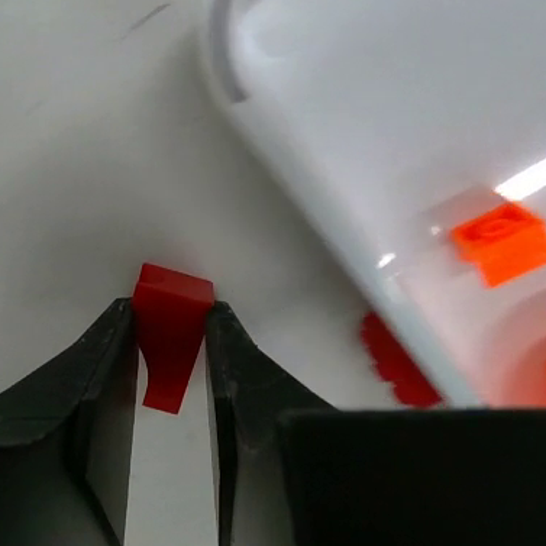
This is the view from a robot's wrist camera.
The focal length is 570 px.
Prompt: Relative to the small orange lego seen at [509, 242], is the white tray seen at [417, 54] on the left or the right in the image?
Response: left

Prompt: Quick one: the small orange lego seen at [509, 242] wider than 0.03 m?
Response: No

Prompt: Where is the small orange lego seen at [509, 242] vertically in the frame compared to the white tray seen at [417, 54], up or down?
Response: down

